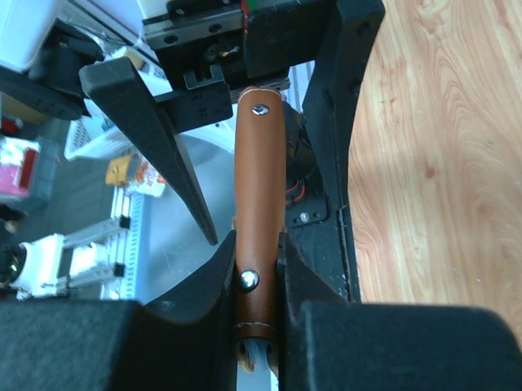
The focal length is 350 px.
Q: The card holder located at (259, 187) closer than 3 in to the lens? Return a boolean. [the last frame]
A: false
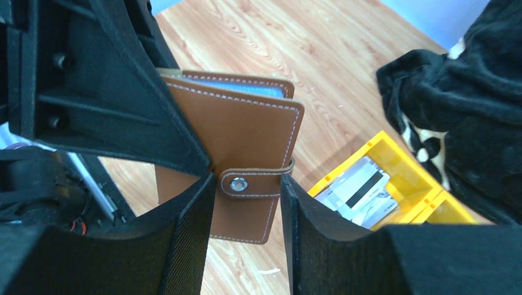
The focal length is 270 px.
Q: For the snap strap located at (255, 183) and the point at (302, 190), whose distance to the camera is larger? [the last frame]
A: the snap strap located at (255, 183)
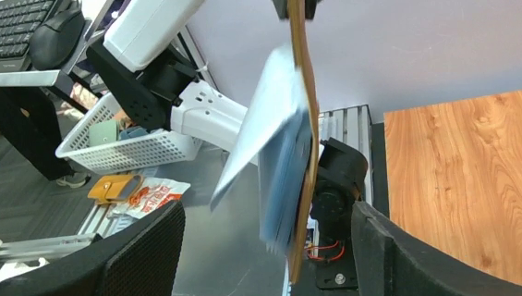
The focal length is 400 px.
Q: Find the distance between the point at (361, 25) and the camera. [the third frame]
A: approx. 27.5 in
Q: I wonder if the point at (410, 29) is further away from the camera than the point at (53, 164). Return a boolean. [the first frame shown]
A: false
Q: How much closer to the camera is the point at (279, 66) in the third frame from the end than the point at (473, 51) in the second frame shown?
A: 8.2 in
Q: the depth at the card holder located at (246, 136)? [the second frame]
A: approx. 5.3 in
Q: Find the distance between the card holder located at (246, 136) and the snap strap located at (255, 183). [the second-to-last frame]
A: approx. 1.1 in
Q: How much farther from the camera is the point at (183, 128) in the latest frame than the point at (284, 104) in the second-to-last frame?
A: 15.3 in
